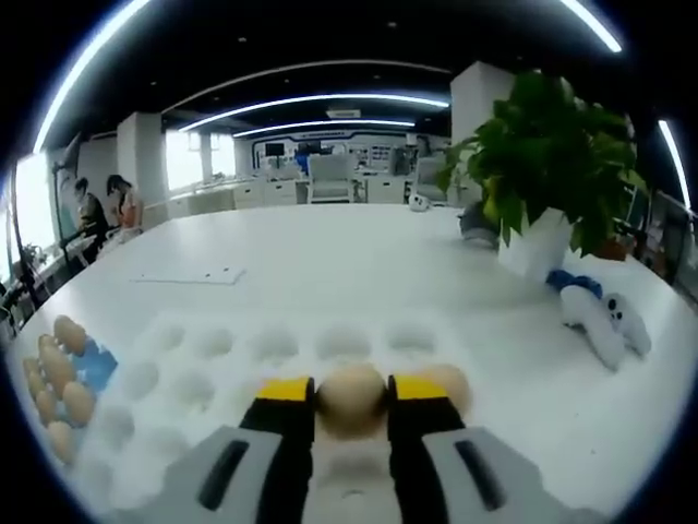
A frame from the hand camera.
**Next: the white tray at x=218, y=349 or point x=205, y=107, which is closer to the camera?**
The white tray at x=218, y=349.

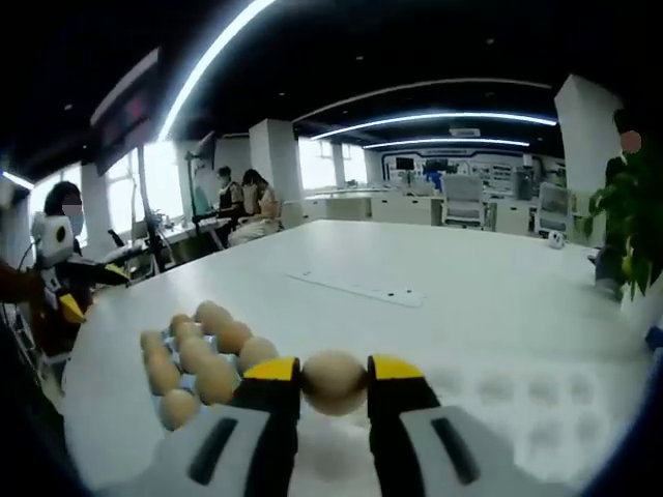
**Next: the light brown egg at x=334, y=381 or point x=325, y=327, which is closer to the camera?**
The light brown egg at x=334, y=381.

